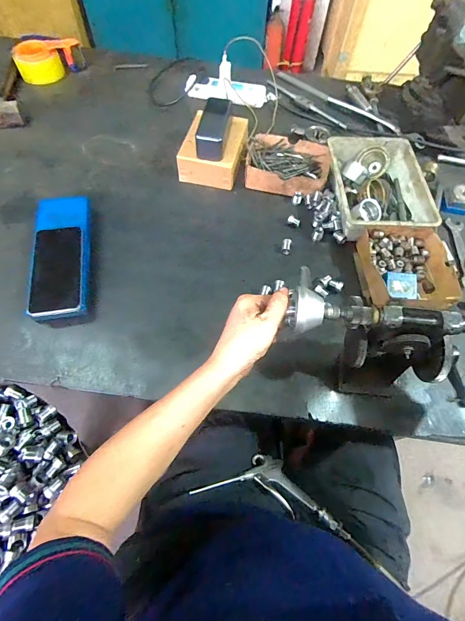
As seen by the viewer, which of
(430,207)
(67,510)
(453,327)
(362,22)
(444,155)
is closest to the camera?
(67,510)

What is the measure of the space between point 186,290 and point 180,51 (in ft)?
6.66

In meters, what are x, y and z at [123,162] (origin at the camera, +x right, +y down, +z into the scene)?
(-0.246, -0.334, 0.718)

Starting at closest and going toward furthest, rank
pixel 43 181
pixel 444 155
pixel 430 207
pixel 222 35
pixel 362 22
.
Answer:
pixel 430 207, pixel 43 181, pixel 444 155, pixel 362 22, pixel 222 35

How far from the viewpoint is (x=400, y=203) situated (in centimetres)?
64.9

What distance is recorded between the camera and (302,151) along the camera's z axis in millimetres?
710

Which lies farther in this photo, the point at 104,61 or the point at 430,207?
the point at 104,61

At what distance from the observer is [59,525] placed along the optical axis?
0.877 feet

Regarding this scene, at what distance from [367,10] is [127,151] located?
1.75 m

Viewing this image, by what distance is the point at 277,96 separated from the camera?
0.85 m

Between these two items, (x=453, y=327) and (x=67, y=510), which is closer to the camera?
(x=67, y=510)

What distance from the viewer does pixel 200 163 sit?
649 millimetres

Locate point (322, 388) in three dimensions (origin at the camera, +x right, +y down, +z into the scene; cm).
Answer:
(13.7, 12.0, 48.7)

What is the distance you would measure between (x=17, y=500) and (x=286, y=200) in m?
0.67

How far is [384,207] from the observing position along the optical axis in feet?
2.10

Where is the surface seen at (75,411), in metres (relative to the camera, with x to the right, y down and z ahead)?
(-0.404, 0.260, 0.820)

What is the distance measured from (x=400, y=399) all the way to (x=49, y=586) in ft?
1.54

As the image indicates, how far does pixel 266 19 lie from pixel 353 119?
161.7 centimetres

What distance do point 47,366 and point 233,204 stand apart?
0.46 metres

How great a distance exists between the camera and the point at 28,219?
64.6 cm

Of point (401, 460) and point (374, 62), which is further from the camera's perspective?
point (374, 62)

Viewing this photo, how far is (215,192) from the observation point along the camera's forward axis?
26.92 inches

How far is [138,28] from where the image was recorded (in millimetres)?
1842
